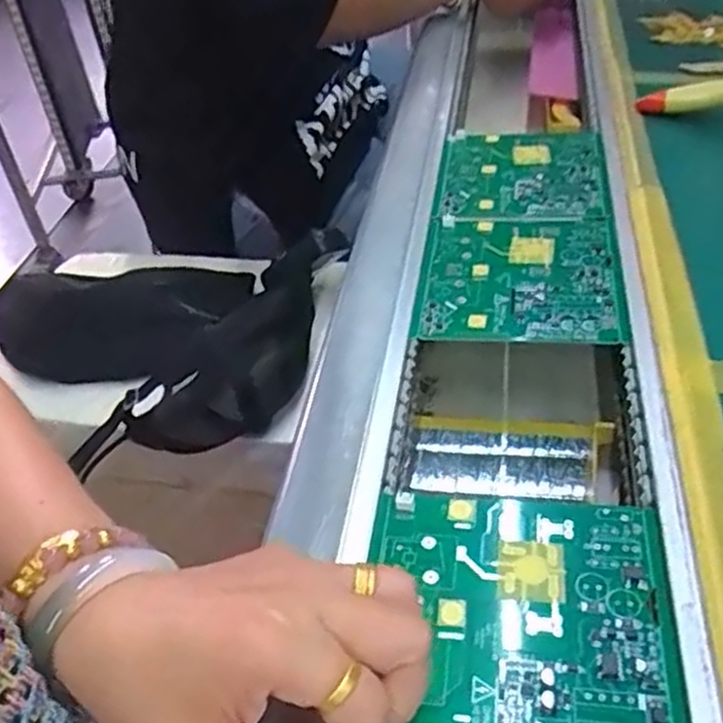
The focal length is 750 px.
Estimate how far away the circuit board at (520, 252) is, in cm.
52.6
